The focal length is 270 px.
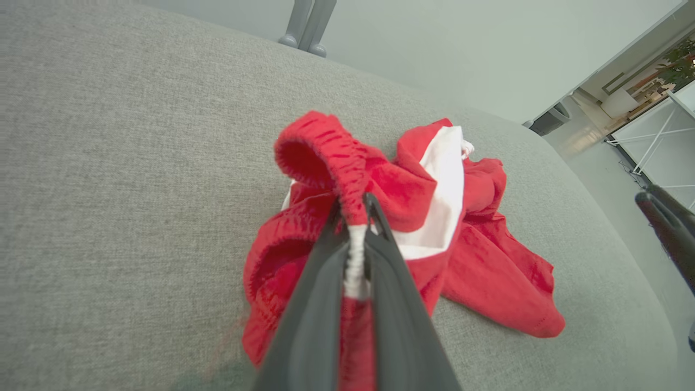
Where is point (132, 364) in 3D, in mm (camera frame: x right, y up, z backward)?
(-88, -73, -102)

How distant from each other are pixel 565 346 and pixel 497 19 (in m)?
0.702

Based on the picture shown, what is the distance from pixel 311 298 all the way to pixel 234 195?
11.6cm

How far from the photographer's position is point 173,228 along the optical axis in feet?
0.440

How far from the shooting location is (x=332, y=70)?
307mm

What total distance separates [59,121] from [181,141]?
0.061 meters

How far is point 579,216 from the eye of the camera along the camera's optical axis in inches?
15.80

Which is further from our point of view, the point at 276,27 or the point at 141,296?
the point at 276,27

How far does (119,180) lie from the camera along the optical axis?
0.134 meters

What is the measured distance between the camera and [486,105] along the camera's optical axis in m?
0.906

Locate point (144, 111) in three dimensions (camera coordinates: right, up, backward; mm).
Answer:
(-128, 47, -162)

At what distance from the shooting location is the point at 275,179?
17.8cm

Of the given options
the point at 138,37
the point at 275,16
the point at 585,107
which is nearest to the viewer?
the point at 138,37

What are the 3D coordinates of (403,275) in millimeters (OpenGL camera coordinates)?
(14, -23, -69)

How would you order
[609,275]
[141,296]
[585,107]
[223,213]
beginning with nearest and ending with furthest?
[141,296] < [223,213] < [609,275] < [585,107]

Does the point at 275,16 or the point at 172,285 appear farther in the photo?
the point at 275,16

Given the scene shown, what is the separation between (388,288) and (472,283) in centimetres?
15.5

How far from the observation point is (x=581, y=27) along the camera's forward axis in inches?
28.05

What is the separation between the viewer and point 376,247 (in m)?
0.076

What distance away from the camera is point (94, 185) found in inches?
5.03

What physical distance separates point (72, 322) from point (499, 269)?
0.249m

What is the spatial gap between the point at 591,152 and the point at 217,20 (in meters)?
3.133

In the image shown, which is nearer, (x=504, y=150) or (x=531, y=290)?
(x=531, y=290)
